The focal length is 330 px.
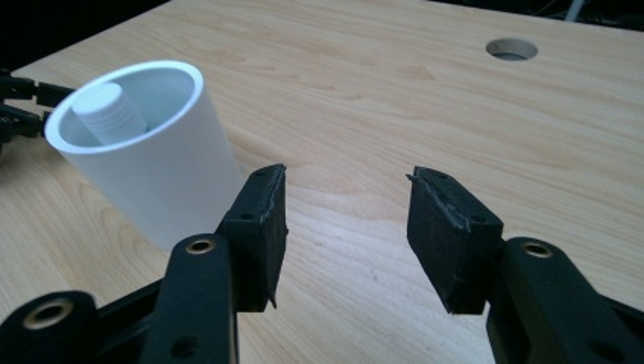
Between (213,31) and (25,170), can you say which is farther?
(213,31)

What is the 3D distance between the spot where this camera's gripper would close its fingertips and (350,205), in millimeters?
124

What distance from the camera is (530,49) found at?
34.6cm

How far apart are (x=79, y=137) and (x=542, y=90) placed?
359mm

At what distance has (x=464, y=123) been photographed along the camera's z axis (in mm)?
278

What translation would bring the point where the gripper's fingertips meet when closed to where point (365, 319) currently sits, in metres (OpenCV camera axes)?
(0.015, 0.069, 0.069)

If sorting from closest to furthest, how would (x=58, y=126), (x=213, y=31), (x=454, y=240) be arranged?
(x=454, y=240) < (x=58, y=126) < (x=213, y=31)

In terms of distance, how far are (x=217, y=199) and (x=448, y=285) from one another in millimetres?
165

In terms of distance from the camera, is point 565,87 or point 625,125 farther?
point 565,87

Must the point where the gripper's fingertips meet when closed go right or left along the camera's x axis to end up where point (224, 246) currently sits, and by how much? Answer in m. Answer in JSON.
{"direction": "left", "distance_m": 0.029}

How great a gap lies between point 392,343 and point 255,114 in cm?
23.6

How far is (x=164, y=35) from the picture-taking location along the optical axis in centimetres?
48.4

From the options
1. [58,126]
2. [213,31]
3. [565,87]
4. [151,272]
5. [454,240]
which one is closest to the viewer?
[454,240]

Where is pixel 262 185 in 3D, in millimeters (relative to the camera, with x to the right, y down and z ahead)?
(-16, 1, 90)

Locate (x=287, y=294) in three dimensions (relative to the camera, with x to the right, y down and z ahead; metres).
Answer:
(-0.020, 0.067, 0.196)

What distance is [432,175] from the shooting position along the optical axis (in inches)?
3.73

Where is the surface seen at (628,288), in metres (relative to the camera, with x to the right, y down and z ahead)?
(0.164, 0.057, 0.176)

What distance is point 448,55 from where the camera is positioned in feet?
1.163

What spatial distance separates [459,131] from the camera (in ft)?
0.893

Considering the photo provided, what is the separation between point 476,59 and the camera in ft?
1.122

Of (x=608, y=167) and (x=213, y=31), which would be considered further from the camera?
(x=213, y=31)

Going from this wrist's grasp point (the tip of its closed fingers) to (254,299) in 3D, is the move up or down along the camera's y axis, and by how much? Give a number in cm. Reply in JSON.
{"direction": "down", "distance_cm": 2.1}

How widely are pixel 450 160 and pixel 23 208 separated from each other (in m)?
0.350

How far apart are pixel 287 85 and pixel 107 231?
0.215m

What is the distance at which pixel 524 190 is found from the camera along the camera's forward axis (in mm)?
226

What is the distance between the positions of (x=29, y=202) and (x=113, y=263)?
122mm

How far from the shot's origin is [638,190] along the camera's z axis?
215mm
